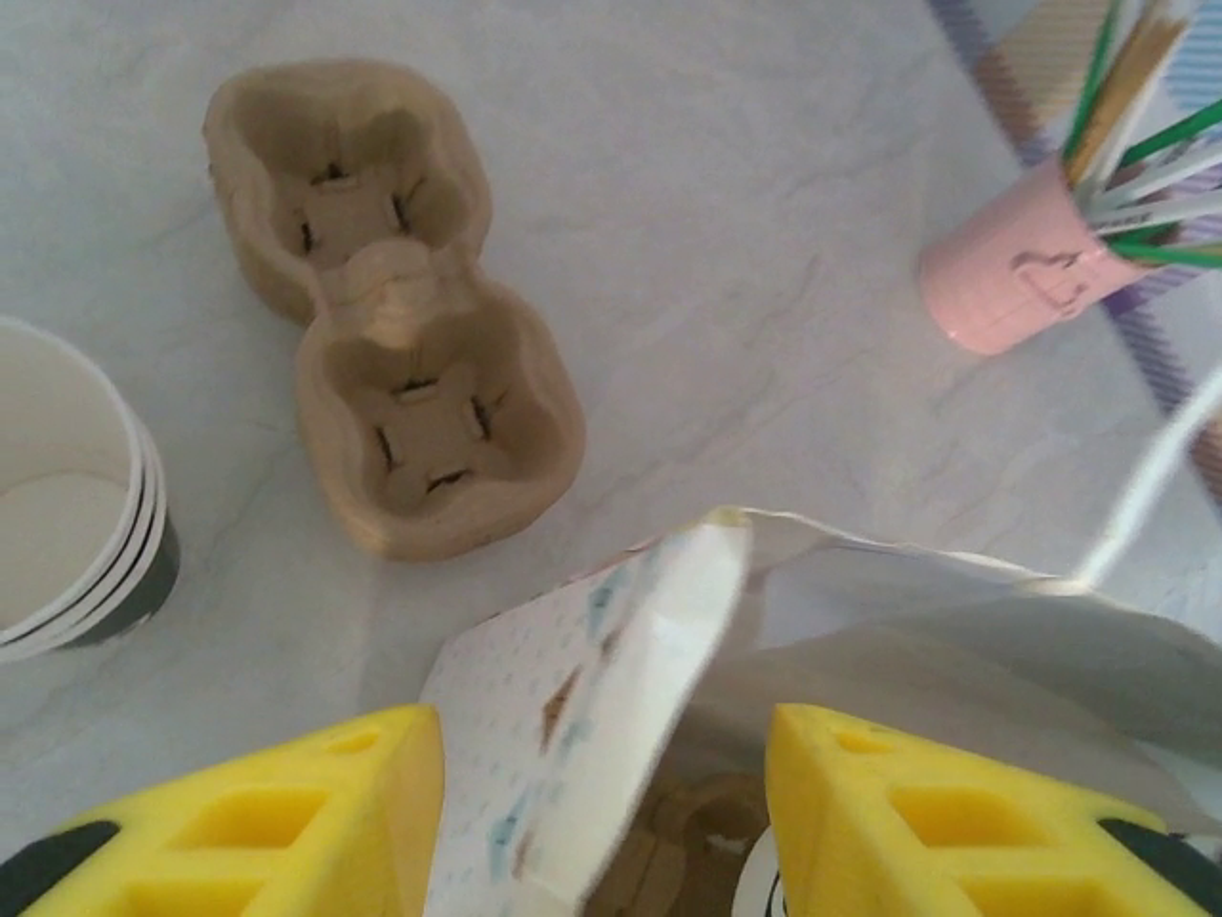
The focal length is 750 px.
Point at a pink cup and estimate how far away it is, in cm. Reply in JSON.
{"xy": [1024, 266], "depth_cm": 44.2}
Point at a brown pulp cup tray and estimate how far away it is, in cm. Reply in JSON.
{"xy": [440, 411], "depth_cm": 33.4}
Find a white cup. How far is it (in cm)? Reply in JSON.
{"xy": [86, 533], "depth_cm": 27.9}
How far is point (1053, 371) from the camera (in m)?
0.537
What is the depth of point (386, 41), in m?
0.432
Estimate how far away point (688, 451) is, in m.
0.417
